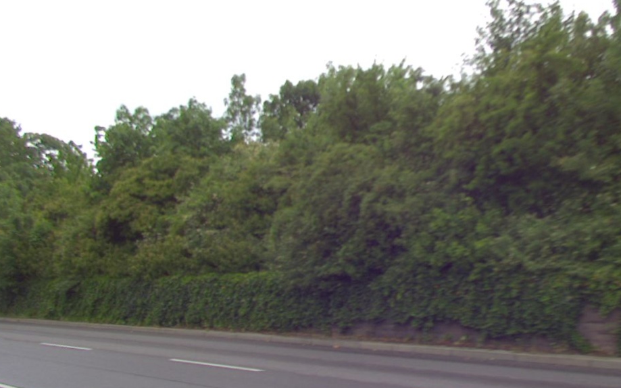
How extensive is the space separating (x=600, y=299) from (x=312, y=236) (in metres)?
6.76

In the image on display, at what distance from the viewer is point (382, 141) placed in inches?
742

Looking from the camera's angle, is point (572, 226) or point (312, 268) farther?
point (312, 268)

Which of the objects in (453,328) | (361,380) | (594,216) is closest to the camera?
(361,380)

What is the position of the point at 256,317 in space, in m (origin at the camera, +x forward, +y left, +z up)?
(17.30, 1.37, -3.08)

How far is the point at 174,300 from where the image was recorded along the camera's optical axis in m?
20.3

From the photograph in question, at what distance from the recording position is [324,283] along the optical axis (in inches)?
606

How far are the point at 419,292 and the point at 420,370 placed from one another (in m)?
3.10

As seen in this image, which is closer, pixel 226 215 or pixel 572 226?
pixel 572 226

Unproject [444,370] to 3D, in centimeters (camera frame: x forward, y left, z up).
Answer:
(1060, -219, -277)

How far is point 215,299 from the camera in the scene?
18.8m

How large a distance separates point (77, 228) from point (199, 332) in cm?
1060

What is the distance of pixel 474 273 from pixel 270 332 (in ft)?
20.2

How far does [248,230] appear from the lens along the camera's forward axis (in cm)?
1927

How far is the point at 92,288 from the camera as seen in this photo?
79.5 ft

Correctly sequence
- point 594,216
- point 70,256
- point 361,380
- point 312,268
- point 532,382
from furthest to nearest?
point 70,256, point 312,268, point 594,216, point 361,380, point 532,382

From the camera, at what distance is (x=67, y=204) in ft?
114

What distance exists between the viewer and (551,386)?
855cm

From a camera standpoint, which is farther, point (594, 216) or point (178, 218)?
point (178, 218)

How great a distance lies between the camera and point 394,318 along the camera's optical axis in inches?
550

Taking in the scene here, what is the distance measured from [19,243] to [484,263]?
22070 millimetres

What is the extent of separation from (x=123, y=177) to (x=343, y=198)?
14.8 m

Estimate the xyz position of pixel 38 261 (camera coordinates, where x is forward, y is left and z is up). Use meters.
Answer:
(28.26, 10.82, -2.72)
